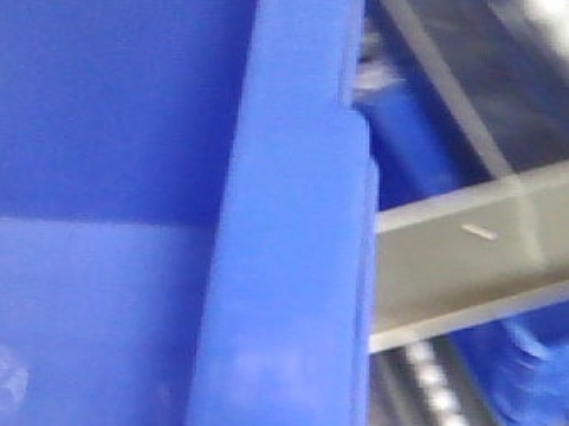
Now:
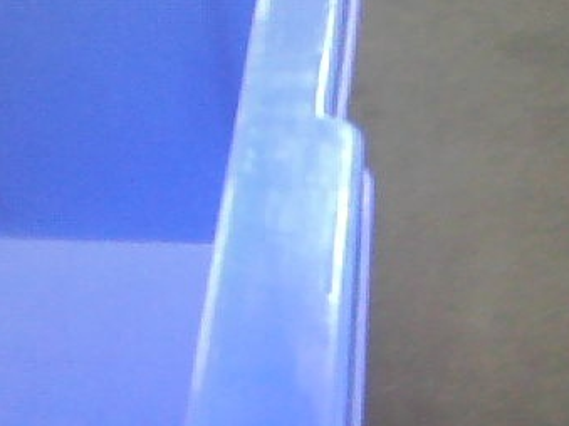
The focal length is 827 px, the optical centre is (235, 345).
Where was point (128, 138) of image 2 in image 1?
[124, 140]
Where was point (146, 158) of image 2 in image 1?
[143, 160]
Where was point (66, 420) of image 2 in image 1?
[63, 425]
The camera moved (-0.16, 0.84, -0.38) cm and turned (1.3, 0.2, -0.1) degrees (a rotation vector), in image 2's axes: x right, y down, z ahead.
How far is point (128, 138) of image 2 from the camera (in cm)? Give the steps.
In image 1: (124, 140)
Lens distortion: small
Corrected for the turn = (124, 140) rotated by (-1.3, -0.2, 0.1) degrees = (122, 160)
Parallax in y = 160 - 138 = 22 px
Pixels from centre = 160 - 345 = -185 px
Depth = (focal length × move down - pixels from centre × move ahead) / parallax = (827 × 0.84 - (-185) × (-0.38)) / 22 = (694.68 - 70.3) / 22 = 624.38 / 22 = 28.4 cm
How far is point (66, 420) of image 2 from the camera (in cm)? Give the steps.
In image 1: (63, 425)
Lens distortion: small
Corrected for the turn = (63, 425) rotated by (-1.3, -0.2, 0.1) degrees = (59, 444)
Parallax in y = 444 - 420 = 24 px
Pixels from centre = 444 - 345 = 99 px
Depth = (focal length × move down - pixels from centre × move ahead) / parallax = (827 × 0.84 - 99 × (-0.38)) / 24 = (694.68 - (-37.62)) / 24 = 732.3 / 24 = 30.5 cm
